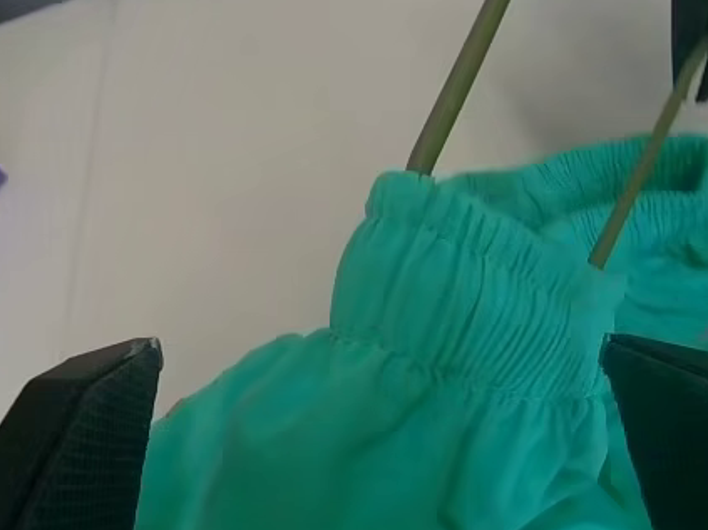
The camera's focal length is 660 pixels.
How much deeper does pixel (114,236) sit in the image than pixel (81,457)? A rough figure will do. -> 31 centimetres
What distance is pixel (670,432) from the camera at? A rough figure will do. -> 8 centimetres
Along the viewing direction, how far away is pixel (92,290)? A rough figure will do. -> 35 centimetres
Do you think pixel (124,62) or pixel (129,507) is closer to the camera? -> pixel (129,507)
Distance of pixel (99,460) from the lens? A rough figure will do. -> 7 centimetres
